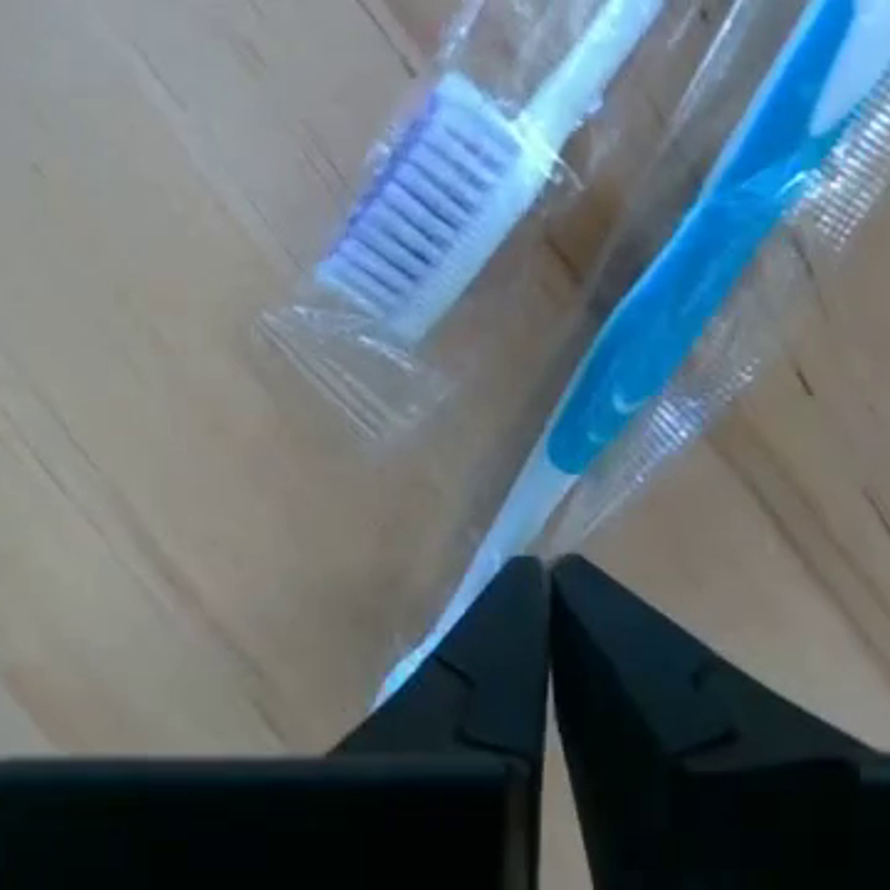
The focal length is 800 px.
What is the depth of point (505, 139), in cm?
9.3
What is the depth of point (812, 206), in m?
0.09
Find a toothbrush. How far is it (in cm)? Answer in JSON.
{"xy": [836, 60], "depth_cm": 8.5}
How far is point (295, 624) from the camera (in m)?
0.12
